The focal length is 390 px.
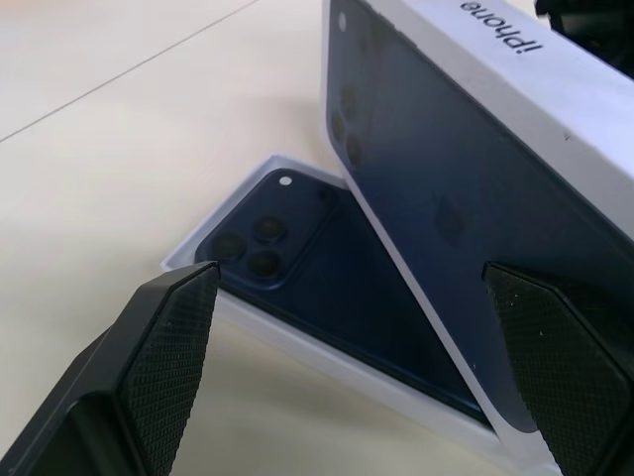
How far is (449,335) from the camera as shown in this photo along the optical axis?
13.3cm

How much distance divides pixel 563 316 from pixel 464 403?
7.1 centimetres

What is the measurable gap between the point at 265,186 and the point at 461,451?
0.13m

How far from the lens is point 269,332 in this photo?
14.6cm

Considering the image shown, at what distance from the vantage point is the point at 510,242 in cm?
8.9

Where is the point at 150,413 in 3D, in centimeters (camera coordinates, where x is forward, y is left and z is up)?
(6.3, 2.7, -2.8)

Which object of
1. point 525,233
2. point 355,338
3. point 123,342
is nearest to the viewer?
point 123,342

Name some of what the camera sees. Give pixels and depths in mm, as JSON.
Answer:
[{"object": "phone", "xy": [298, 262], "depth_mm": 159}]

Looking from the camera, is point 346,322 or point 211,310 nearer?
point 211,310

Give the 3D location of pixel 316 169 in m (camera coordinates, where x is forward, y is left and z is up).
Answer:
(0.197, 0.001, 0.035)

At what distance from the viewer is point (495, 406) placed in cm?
11.6

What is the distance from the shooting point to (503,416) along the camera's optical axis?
0.373 feet

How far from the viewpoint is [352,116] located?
0.16 meters

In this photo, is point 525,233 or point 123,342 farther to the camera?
point 525,233

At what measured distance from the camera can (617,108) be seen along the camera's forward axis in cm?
7.7

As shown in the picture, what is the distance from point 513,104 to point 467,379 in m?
0.09

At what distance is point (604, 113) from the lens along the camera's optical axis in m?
0.08

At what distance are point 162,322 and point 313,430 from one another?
8.1cm
